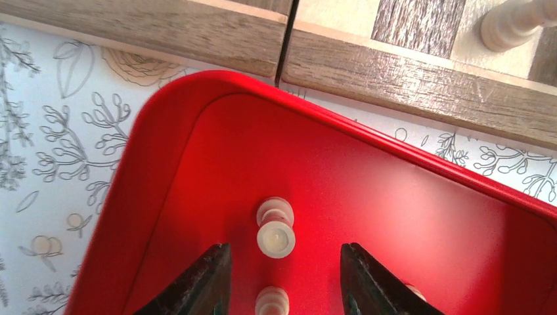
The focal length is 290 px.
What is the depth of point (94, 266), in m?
0.078
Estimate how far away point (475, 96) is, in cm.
10.3
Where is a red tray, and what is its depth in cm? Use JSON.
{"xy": [234, 144], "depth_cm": 12.5}
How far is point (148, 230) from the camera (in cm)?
12.1
